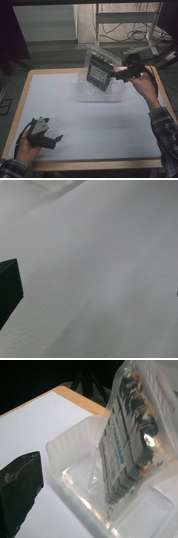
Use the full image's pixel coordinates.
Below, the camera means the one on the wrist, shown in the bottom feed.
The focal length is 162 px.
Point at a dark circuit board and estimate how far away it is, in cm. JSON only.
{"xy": [136, 434], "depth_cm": 17.1}
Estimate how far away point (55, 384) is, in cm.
149.5
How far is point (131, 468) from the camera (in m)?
0.179
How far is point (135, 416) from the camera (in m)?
0.176
